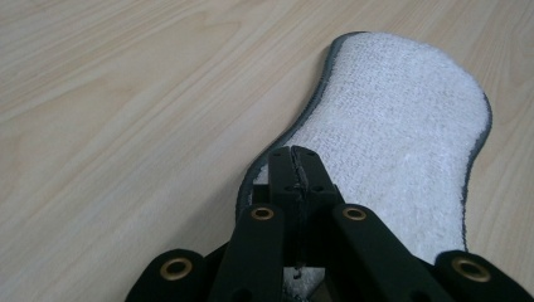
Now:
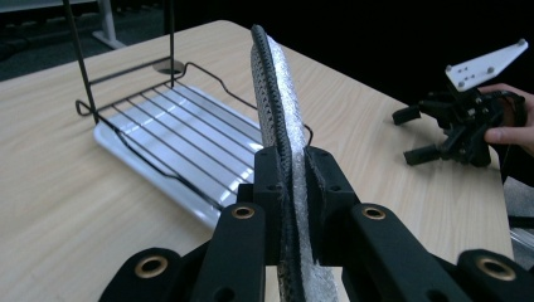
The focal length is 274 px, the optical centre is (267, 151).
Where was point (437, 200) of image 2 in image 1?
out of view
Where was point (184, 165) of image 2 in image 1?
out of view
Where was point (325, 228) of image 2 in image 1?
on the gripper
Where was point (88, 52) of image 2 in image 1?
out of view
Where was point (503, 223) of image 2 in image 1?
out of view
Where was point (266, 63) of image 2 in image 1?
moved
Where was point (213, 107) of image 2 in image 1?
out of view
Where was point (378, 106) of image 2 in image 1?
out of view
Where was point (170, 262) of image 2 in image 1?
on the gripper
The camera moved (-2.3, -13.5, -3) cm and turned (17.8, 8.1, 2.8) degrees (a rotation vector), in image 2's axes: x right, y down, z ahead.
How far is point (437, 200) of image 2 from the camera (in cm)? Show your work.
Match in image 1: out of view, so can't triangulate
Estimated depth ≈ 34.6 cm
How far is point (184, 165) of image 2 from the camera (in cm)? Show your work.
Match in image 1: out of view, so can't triangulate
Estimated depth ≈ 28.8 cm
